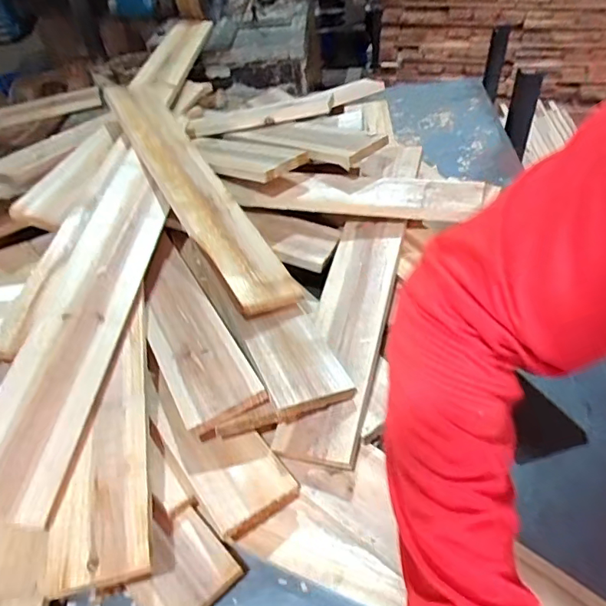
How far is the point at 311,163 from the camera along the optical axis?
71.8 centimetres

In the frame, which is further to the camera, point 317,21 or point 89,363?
point 317,21

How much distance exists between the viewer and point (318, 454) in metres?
0.466

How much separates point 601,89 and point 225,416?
6.432 feet

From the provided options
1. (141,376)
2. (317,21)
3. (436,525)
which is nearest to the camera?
(436,525)

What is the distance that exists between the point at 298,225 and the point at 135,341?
10.73 inches

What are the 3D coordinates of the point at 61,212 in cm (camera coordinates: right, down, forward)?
(-30.1, -11.3, 62.9)

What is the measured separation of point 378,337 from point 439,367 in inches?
9.61

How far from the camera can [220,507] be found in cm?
43.4

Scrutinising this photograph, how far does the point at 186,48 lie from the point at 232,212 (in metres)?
0.659

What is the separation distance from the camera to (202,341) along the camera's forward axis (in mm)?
530

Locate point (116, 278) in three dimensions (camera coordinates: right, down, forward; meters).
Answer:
(-0.209, -0.028, 0.567)

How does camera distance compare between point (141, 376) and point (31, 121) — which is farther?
point (31, 121)

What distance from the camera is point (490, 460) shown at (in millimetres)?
285

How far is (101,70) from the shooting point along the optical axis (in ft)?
3.915

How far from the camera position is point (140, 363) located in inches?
20.74

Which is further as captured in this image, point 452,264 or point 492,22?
point 492,22

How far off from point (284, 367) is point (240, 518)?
142 mm

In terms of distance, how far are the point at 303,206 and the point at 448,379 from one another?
0.421 meters

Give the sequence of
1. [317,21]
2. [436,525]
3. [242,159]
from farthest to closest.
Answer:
[317,21]
[242,159]
[436,525]

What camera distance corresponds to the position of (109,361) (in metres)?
0.511

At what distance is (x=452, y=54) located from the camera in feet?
6.049

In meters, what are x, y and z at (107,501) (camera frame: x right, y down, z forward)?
(-0.164, 0.166, 0.421)
